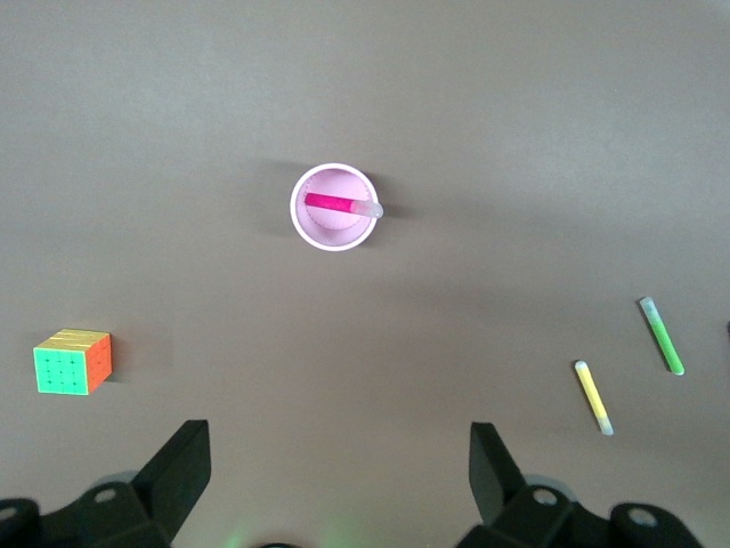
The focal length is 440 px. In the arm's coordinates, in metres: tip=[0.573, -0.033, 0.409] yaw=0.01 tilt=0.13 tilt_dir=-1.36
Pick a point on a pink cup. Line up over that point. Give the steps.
Pink cup: at (331, 231)
Going straight down, the gripper lands at: (351, 258)
Gap right in the image: about -0.024 m
Gap up in the image: about 0.038 m
Image right, in the arm's axes = (cos(yaw), sin(yaw)) = (cos(0.01), sin(0.01)) = (1.000, 0.010)
Image up, in the arm's axes = (-sin(yaw), cos(yaw)) = (-0.010, 1.000)
Move = gap right * image right + gap up * image up = -0.024 * (1.000, 0.010) + 0.038 * (-0.010, 1.000) = (-0.024, 0.038) m
Target = tip + move = (0.573, -0.033) + (-0.024, 0.038) = (0.549, 0.005) m
Distance to move = sqrt((-0.024)^2 + 0.038^2) = 0.045 m
Lined up to begin with (within 0.02 m)? 0.045 >= 0.02, so no
